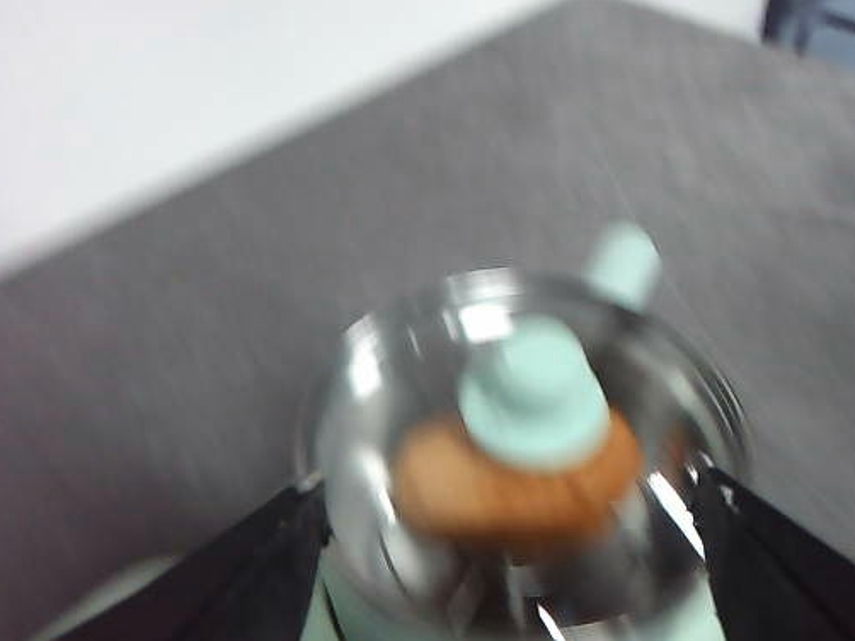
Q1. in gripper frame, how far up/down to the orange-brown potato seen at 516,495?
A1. It's 0.080 metres down.

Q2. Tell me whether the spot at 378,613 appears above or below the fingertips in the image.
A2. The spot at 378,613 appears below the fingertips in the image.

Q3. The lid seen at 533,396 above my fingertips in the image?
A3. Yes.

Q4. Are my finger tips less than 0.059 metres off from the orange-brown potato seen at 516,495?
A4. No

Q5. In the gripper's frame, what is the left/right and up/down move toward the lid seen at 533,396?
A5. Shift 0.006 metres to the right and 0.037 metres down.

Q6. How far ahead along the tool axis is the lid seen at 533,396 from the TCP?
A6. The lid seen at 533,396 is 0.109 metres ahead.

